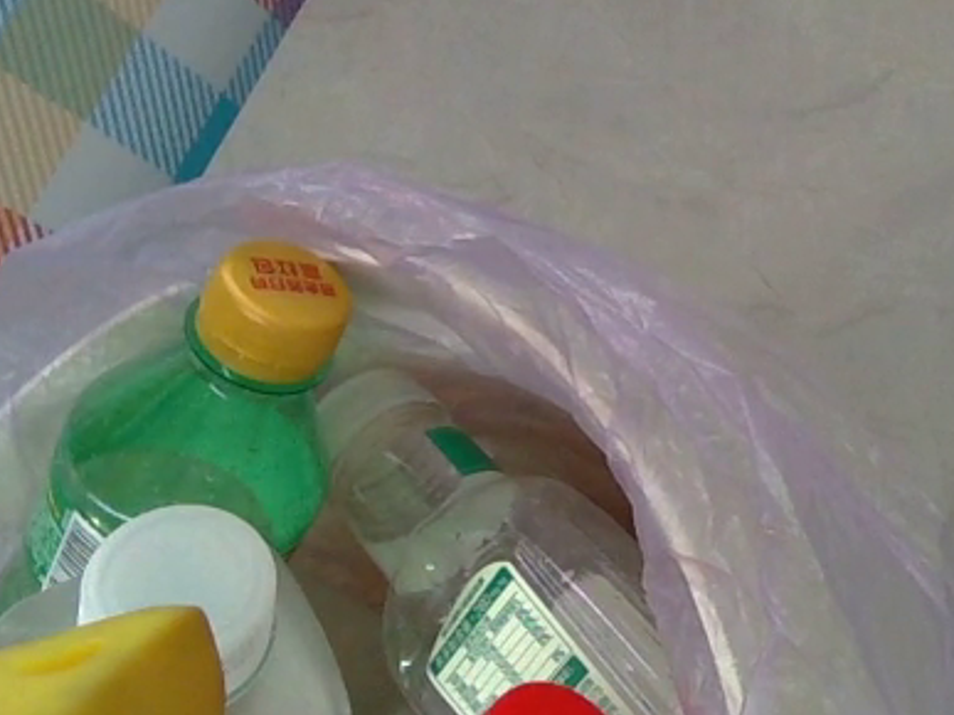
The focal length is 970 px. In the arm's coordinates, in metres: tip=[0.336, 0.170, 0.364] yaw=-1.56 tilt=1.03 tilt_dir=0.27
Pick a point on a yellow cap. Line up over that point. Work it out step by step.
Yellow cap: at (274, 309)
Where the gripper would land: (791, 711)
Error right in the picture ≈ -0.099 m
Error up in the picture ≈ 0.080 m
Picture right, in the arm's axes = (cos(yaw), sin(yaw)) = (cos(-1.56), sin(-1.56)) = (0.011, -1.000)
Picture up, in the arm's axes = (-sin(yaw), cos(yaw)) = (1.000, 0.011)
Move = error right · picture right + error up · picture up = -0.099 · (0.011, -1.000) + 0.080 · (1.000, 0.011) = (0.079, 0.100) m
Goal = tip + move = (0.336, 0.170) + (0.079, 0.100) = (0.415, 0.270) m
Distance to move = √(0.079² + 0.100²) = 0.127 m
Lined up already (within 0.02 m)? 0.127 ≥ 0.02, so no
